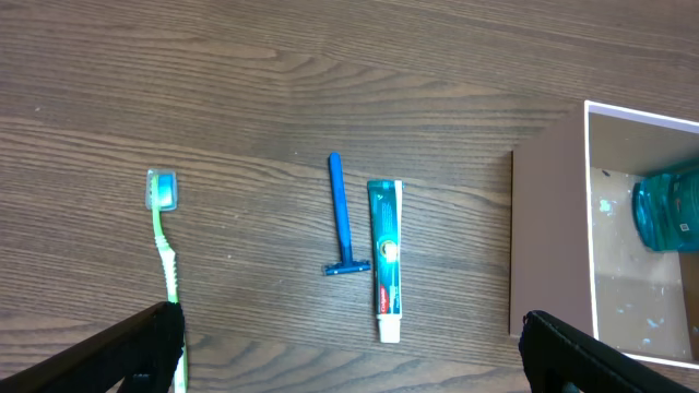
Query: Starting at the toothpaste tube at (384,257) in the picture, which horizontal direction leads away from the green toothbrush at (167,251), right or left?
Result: right
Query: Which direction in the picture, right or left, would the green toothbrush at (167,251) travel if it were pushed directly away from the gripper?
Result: left
